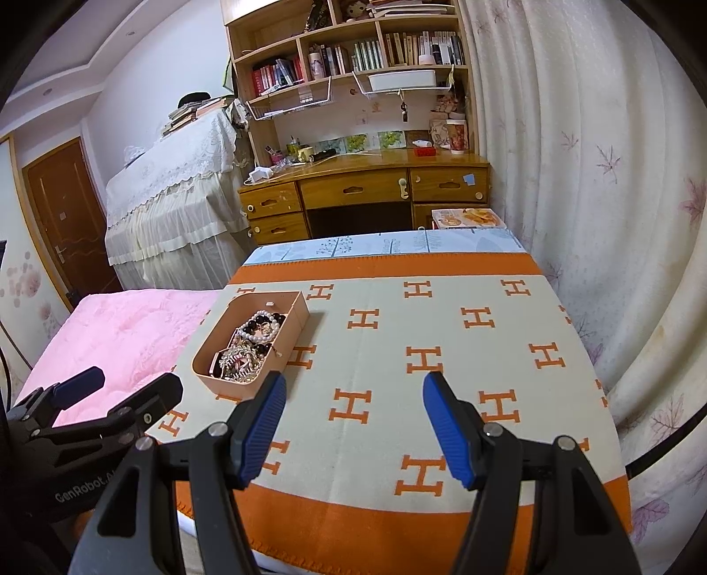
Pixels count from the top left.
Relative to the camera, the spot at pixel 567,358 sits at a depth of 278 millimetres.
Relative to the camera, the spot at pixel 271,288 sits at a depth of 528 millimetres.
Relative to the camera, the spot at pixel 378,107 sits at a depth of 1250 millimetres.
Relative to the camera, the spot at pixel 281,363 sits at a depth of 354 millimetres.
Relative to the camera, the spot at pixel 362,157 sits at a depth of 1224 millimetres.
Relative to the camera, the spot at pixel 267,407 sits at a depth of 95 millimetres.
